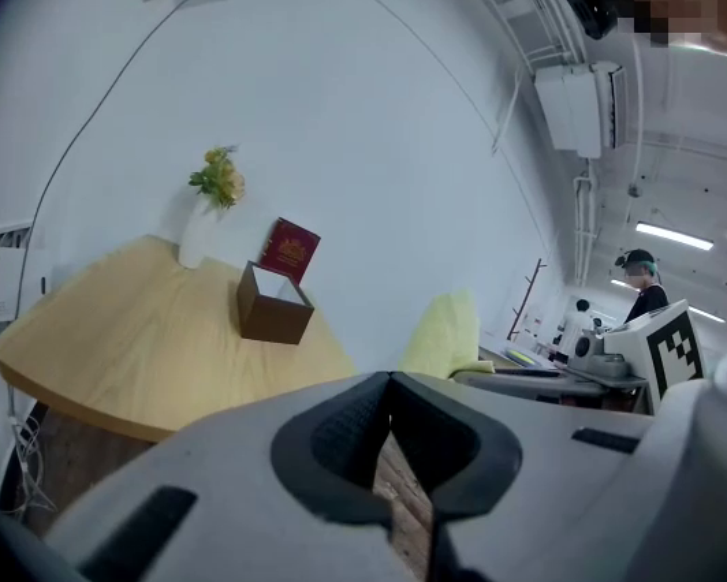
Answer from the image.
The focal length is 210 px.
From the viewpoint of this photo, the point at (412, 120) is 76.3cm away.
The scene depth at the point at (235, 375) is 28.9cm.
When the point at (260, 258) and the point at (509, 295) are compared by distance to the camera, the closer is the point at (260, 258).
Comparing the point at (410, 237) and the point at (383, 376), the more distant object is the point at (410, 237).
